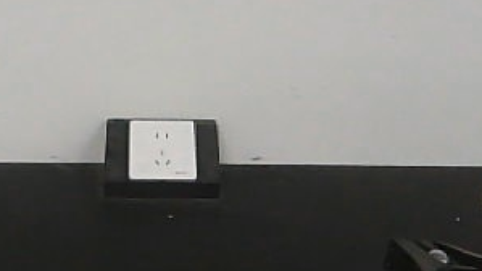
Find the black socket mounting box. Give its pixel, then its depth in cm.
(208, 184), 99.2 cm
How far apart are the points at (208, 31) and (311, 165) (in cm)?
23.8
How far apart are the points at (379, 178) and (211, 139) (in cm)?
22.9
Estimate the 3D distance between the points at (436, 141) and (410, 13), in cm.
19.0
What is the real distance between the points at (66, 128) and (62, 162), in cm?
5.1
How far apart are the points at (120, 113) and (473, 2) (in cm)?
46.9
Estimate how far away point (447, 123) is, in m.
1.06
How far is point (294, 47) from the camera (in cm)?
101.0
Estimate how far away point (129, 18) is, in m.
1.00
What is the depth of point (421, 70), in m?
1.03
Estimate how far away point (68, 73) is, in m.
1.03
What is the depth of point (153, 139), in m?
1.02
